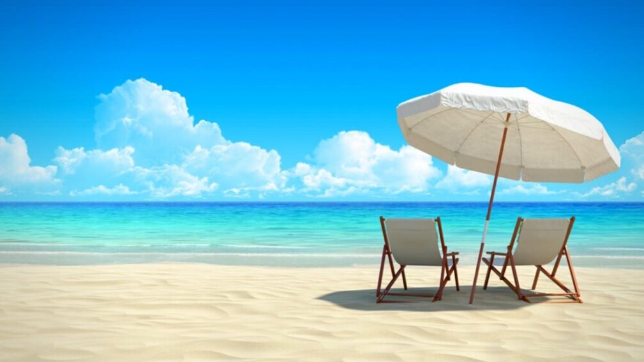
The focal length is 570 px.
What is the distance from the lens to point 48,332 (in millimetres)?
4051

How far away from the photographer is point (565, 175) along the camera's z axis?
20.2 ft

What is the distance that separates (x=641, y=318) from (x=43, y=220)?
105 feet

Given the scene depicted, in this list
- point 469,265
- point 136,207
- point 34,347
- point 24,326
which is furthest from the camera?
point 136,207

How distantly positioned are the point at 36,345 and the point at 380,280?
121 inches

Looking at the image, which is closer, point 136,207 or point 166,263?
point 166,263

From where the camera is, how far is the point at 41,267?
8.81 metres

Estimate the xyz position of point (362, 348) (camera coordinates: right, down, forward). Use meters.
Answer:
(0.25, 1.04, 3.54)

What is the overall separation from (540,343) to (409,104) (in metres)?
2.22

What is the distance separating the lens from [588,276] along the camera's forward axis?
25.2ft

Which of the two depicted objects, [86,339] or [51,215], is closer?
[86,339]

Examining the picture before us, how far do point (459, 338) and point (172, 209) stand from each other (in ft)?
173

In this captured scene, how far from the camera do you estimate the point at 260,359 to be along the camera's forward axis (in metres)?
3.31

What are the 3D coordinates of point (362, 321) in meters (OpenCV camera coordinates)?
(0.31, 1.09, 4.41)

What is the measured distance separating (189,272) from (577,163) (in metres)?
5.16

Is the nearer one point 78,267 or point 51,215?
point 78,267

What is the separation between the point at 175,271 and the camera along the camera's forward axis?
322 inches

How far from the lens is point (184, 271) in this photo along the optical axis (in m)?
8.14

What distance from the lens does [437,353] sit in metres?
3.42

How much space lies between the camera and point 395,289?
6421mm

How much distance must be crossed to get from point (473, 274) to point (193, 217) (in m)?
31.8

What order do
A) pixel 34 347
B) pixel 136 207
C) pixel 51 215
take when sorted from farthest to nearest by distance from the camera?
pixel 136 207 > pixel 51 215 > pixel 34 347

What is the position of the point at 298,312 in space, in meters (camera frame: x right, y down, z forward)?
(-0.20, 1.11, 4.80)
